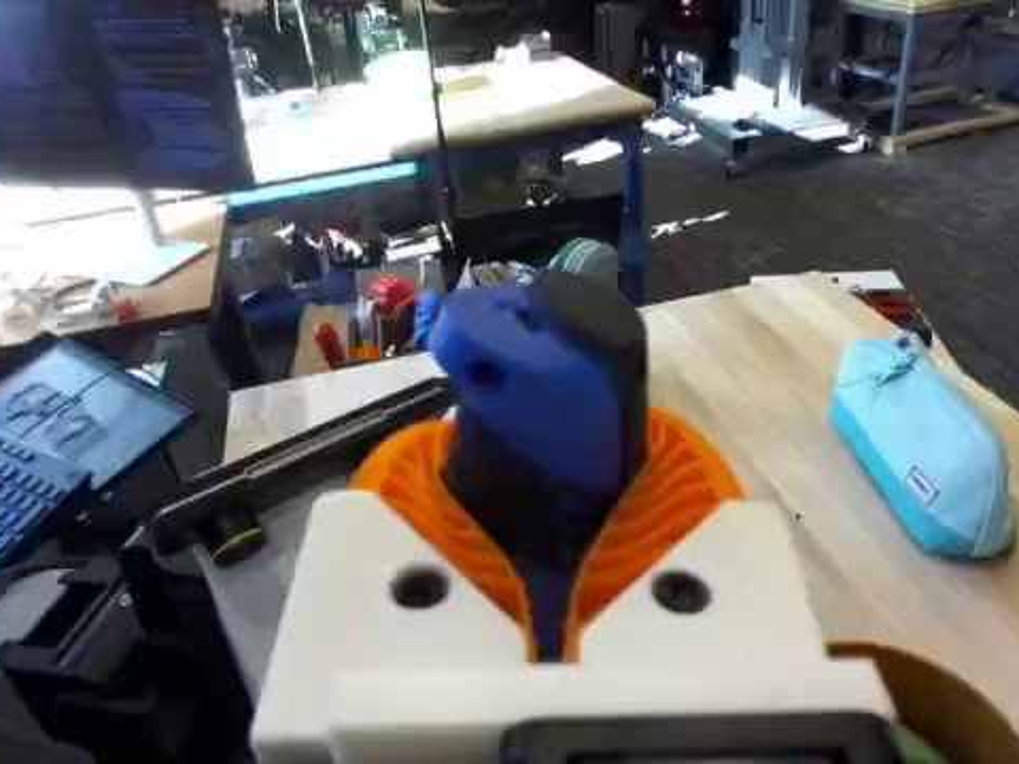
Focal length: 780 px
The depth at the blue screwdriver near (538,393) is 0.14 m.
The light blue pouch near (926,450) is roughly 0.11 m across.
Measured from the camera, the light blue pouch near (926,450) is 0.63 m away.
The length of the light blue pouch near (926,450) is about 0.23 m.
